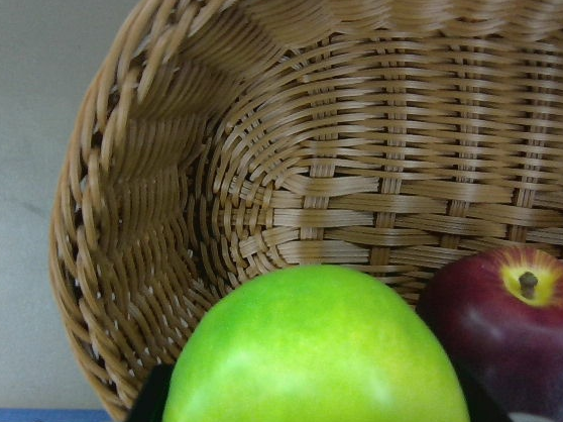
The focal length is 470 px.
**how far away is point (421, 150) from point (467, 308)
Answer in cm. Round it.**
7 centimetres

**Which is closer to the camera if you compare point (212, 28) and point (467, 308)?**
point (212, 28)

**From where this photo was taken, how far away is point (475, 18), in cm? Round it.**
20 centimetres

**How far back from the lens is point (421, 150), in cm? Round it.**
22 centimetres

